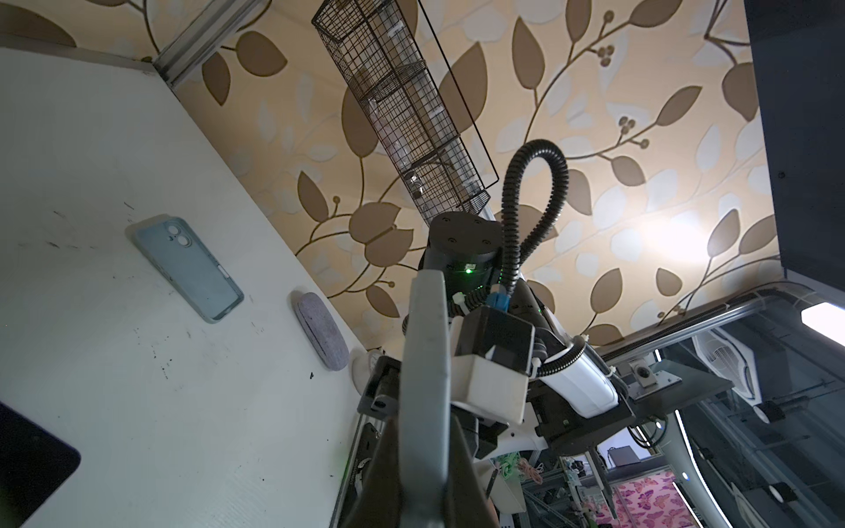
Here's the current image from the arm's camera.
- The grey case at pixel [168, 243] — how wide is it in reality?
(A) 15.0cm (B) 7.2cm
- B
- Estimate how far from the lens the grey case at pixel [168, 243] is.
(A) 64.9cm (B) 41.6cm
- B
